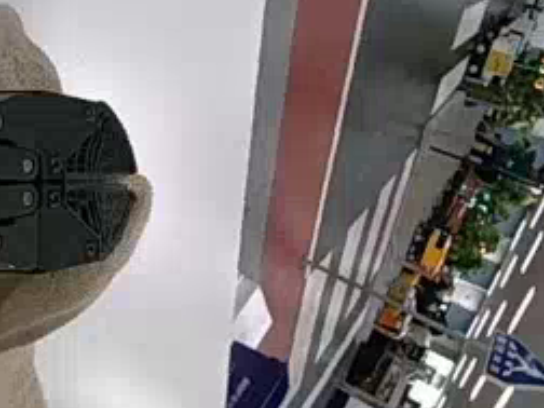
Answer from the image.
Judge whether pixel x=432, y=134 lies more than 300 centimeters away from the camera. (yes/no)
yes
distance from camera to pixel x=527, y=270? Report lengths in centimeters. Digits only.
975.4
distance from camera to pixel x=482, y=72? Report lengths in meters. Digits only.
8.031
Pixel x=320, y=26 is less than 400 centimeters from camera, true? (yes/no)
yes
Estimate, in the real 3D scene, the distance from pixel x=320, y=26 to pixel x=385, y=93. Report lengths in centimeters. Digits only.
175.6
